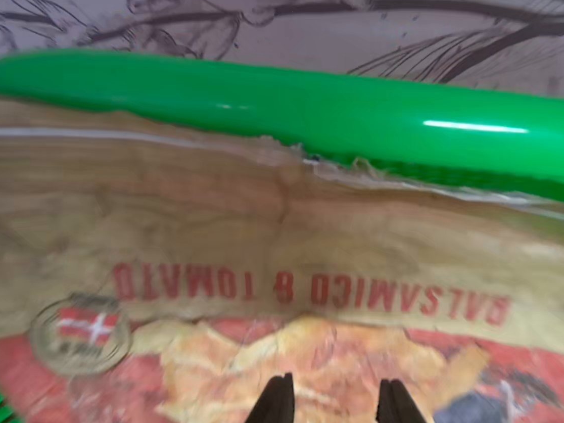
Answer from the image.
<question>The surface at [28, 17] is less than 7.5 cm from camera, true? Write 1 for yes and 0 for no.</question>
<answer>0</answer>
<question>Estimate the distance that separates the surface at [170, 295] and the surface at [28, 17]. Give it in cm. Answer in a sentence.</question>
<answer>The distance of the surface at [170, 295] from the surface at [28, 17] is about 15.7 cm.</answer>
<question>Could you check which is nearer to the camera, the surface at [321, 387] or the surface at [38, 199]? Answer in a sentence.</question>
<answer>Of the surface at [321, 387] and the surface at [38, 199], nearest the camera position is the surface at [38, 199].</answer>
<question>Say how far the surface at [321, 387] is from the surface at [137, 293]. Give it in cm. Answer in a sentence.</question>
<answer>The segment joining the surface at [321, 387] and the surface at [137, 293] has a length of 7.5 cm.</answer>
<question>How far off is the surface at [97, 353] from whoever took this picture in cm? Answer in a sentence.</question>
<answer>The surface at [97, 353] has a depth from the camera of 12.9 cm.</answer>
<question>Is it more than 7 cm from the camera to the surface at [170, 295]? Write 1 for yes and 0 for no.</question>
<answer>1</answer>
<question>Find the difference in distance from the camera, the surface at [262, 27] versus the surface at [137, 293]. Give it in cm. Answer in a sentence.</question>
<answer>Depth-wise, the surface at [262, 27] exceeds the surface at [137, 293] by 5.0 cm.</answer>
